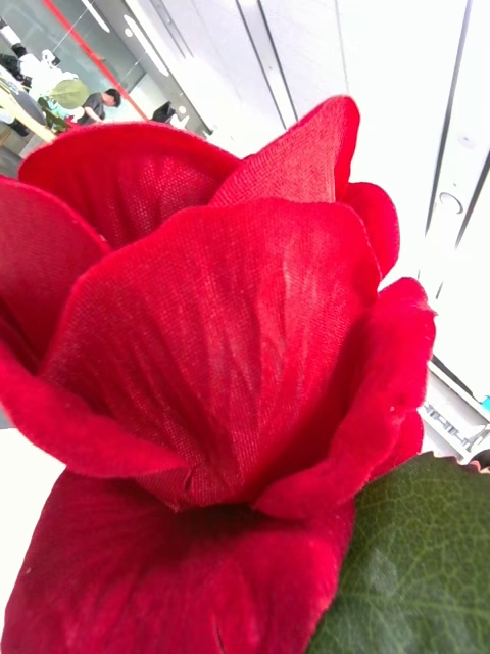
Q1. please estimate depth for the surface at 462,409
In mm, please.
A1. 4794 mm.

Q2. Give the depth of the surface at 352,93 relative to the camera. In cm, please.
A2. 315.1 cm.

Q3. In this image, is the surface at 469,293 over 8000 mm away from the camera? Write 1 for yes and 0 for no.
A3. 0

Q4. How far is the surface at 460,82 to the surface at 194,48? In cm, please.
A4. 342.2 cm.

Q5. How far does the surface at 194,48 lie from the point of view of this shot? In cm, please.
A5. 458.8 cm.

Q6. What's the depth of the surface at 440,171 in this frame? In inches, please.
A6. 121.3 in.

